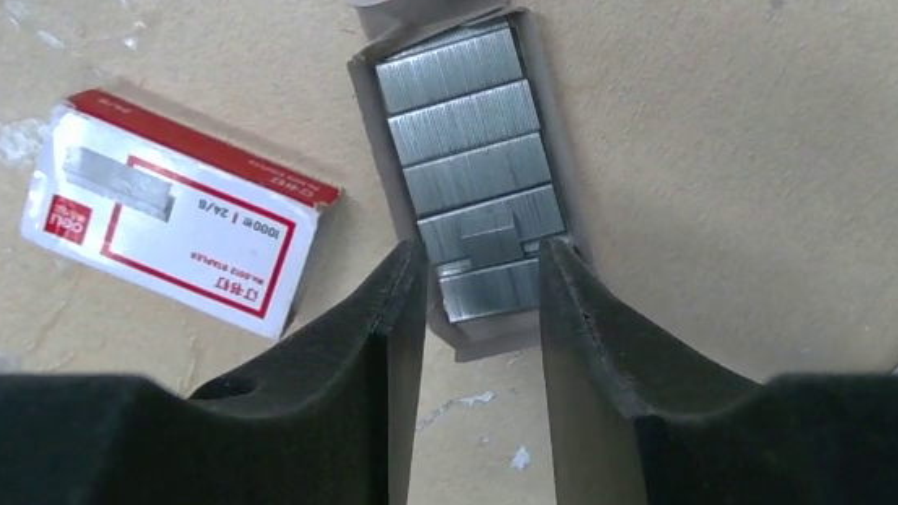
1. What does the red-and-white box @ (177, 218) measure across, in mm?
About 40 mm.
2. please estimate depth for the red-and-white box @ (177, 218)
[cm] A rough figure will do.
About 17 cm.
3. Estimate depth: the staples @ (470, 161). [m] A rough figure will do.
About 0.17 m.
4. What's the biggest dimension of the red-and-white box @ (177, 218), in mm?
About 68 mm.
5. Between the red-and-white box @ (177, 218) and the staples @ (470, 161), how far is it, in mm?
About 71 mm.
